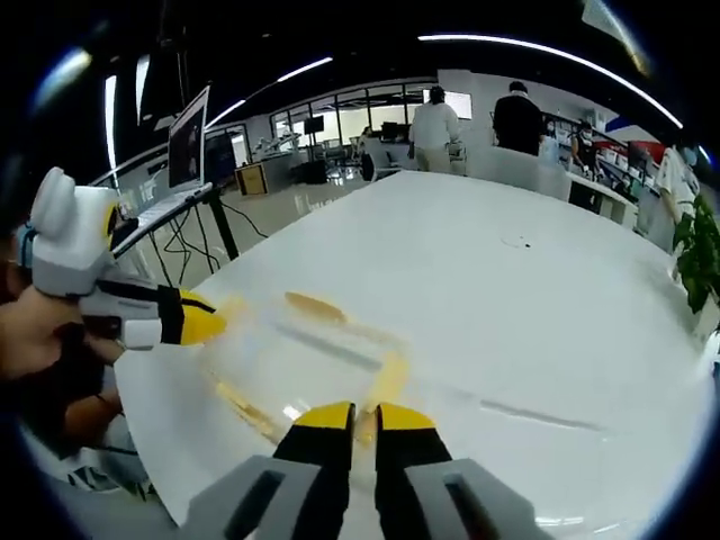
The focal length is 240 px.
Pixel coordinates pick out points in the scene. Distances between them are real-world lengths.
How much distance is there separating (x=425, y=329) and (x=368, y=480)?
0.159 meters

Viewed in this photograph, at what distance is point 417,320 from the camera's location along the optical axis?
251 millimetres

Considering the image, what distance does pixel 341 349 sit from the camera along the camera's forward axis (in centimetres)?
22.9

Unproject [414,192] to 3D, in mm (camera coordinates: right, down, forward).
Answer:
(153, -276, 643)

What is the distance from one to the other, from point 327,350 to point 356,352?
2.8 cm

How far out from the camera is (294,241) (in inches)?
17.76

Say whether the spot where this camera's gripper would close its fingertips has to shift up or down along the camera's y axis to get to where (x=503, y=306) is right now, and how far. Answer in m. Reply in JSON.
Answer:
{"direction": "up", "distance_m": 0.032}

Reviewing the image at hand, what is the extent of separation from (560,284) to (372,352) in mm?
304

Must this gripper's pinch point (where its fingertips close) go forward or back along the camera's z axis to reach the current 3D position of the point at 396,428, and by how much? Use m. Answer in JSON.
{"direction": "back", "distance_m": 0.045}

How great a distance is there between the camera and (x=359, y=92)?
3.821 m

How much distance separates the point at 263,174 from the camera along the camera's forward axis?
3681mm

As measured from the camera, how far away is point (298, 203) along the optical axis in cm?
304.2

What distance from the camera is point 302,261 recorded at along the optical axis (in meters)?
0.378

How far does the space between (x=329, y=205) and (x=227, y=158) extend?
563.1 centimetres

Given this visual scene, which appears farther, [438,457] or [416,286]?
[416,286]

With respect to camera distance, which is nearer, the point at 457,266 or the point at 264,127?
the point at 457,266

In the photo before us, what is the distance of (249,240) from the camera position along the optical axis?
2.224 metres

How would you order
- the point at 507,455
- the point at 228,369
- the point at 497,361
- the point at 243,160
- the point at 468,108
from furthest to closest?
the point at 243,160 → the point at 468,108 → the point at 228,369 → the point at 497,361 → the point at 507,455

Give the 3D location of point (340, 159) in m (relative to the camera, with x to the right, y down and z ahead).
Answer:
(-0.451, -2.636, 4.351)

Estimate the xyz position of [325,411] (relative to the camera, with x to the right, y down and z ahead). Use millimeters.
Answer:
(-16, 55, 94)

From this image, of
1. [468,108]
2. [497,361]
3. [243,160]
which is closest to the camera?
[497,361]

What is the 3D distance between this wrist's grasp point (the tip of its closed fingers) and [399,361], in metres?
0.087

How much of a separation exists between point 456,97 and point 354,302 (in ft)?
9.465

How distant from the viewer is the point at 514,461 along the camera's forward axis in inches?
4.50

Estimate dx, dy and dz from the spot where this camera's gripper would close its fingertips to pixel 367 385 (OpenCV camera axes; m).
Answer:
(-0.007, 0.030, 0.066)

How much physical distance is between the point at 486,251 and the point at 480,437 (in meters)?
0.298

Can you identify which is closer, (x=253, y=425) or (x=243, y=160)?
(x=253, y=425)
